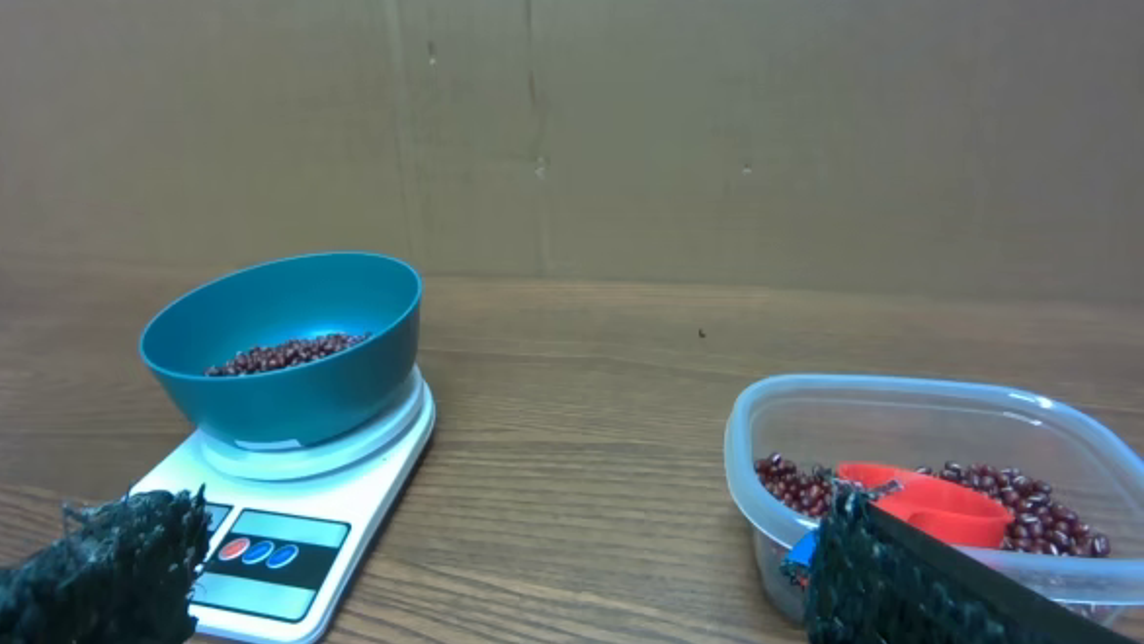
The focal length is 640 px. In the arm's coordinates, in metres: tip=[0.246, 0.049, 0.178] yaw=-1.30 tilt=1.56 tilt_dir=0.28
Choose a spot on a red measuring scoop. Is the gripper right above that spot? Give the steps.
Red measuring scoop: at (951, 512)
Spot straight below the gripper: below the image
Gap right in the image ≈ 0.176 m
Gap up in the image ≈ 0.135 m
Image right, in the arm's axes = (cos(yaw), sin(yaw)) = (cos(-1.30), sin(-1.30)) = (0.267, -0.964)
Image up, in the arm's axes = (-sin(yaw), cos(yaw)) = (0.964, 0.267)
Move = gap right · image right + gap up · image up = 0.176 · (0.267, -0.964) + 0.135 · (0.964, 0.267) = (0.177, -0.134) m
New position = tip + move = (0.246, 0.049) + (0.177, -0.134) = (0.423, -0.085) m
Length of the move = √(0.177² + (-0.134)²) = 0.222 m
Lined up (within 0.02 m)? 0.222 ≥ 0.02, so no
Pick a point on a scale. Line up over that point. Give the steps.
Scale: at (299, 500)
Spot straight below the gripper: below the image
Gap right in the image ≈ -0.131 m
Gap up in the image ≈ 0.192 m
Image right, in the arm's axes = (cos(yaw), sin(yaw)) = (cos(-1.30), sin(-1.30)) = (0.267, -0.964)
Image up, in the arm's axes = (-sin(yaw), cos(yaw)) = (0.964, 0.267)
Move = gap right · image right + gap up · image up = -0.131 · (0.267, -0.964) + 0.192 · (0.964, 0.267) = (0.150, 0.178) m
New position = tip + move = (0.246, 0.049) + (0.150, 0.178) = (0.396, 0.227) m
Length of the move = √(0.150² + 0.178²) = 0.233 m
Lined up already (within 0.02 m)? 0.233 ≥ 0.02, so no
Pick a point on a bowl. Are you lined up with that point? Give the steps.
Bowl: at (330, 293)
Spot straight below the gripper: below the image
Gap right in the image ≈ -0.146 m
Gap up in the image ≈ 0.347 m
Image right, in the arm's axes = (cos(yaw), sin(yaw)) = (cos(-1.30), sin(-1.30)) = (0.267, -0.964)
Image up, in the arm's axes = (-sin(yaw), cos(yaw)) = (0.964, 0.267)
Move = gap right · image right + gap up · image up = -0.146 · (0.267, -0.964) + 0.347 · (0.964, 0.267) = (0.296, 0.233) m
New position = tip + move = (0.246, 0.049) + (0.296, 0.233) = (0.542, 0.282) m
Length of the move = √(0.296² + 0.233²) = 0.377 m
Lined up (within 0.02 m)? 0.377 ≥ 0.02, so no
